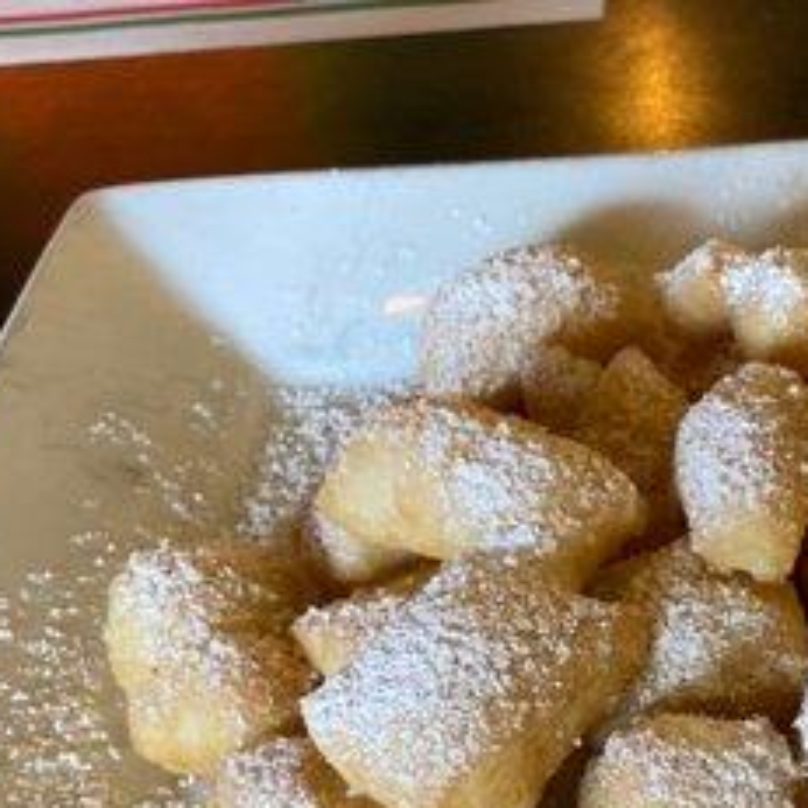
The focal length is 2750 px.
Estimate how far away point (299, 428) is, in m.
0.483
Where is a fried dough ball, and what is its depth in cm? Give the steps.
Pixel: (473, 697)
Opposite edges: (344, 774), (624, 606)
Size in pixels = √((624 − 344)² + (774 − 606)²) = 327 px
Physical size ≈ 4.6 cm
Depth = focal length × physical size ÷ size in pixels = 2750 × 4.6 ÷ 327 = 38.7 cm
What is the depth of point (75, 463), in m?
0.464
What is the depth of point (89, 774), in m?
0.429
